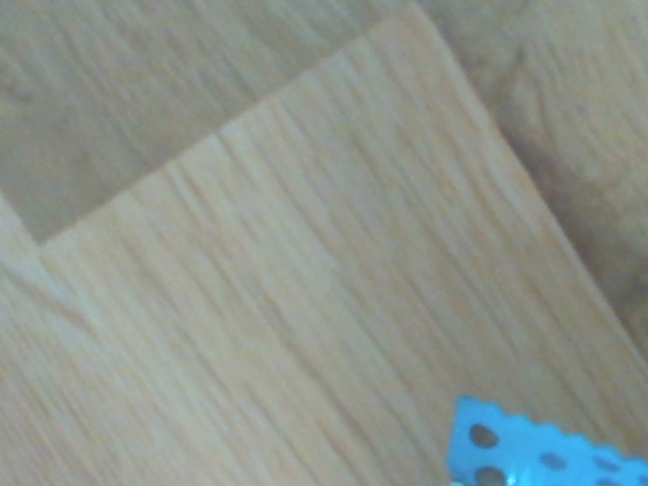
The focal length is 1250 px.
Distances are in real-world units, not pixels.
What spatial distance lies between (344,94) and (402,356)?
0.03 m

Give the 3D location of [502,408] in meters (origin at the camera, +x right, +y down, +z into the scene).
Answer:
(0.020, 0.019, 0.142)

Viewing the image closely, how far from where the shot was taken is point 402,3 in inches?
5.60

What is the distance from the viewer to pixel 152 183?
0.14m

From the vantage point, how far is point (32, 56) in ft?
0.46

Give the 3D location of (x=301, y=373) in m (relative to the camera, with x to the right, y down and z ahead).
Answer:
(-0.003, 0.015, 0.143)

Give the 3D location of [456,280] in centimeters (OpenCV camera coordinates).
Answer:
(1.5, 0.4, 14.3)

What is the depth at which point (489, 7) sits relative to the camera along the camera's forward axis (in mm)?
142

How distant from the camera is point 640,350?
14.4cm

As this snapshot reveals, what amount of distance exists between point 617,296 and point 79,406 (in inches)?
2.47

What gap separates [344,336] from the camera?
14.3 centimetres

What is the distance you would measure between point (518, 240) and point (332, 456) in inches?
1.28

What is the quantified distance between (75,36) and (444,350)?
0.180 feet

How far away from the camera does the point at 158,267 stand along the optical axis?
142 millimetres

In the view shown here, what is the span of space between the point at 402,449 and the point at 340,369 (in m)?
0.01

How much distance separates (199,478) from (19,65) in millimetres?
51

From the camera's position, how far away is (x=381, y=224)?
0.14 metres

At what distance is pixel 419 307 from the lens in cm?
14.3
